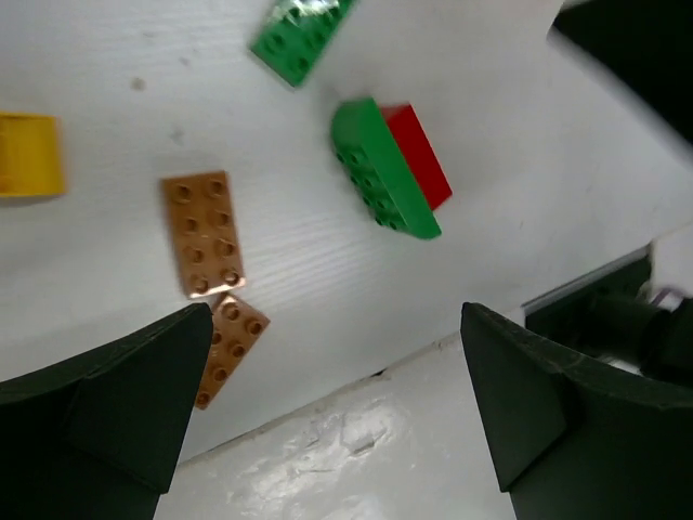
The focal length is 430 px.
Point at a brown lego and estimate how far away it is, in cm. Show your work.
Pixel: (198, 199)
Endpoints: (194, 176), (214, 292)
Size in the image = sqrt((214 - 194)^2 + (292 - 176)^2) = 118 px
Actual size: about 6.1 cm
Distance = focal length * actual size / size in the image = 430 * 6.1 / 118 = 22.2 cm
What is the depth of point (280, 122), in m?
0.230
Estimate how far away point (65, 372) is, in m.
0.087
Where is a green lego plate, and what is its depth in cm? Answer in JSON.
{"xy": [366, 148], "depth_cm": 22.6}
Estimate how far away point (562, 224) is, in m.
0.371
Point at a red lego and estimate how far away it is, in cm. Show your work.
Pixel: (405, 127)
Endpoints: (395, 107), (442, 202)
Size in the image = sqrt((442 - 395)^2 + (202 - 107)^2) = 106 px
Actual size: about 6.3 cm
Distance = focal length * actual size / size in the image = 430 * 6.3 / 106 = 25.6 cm
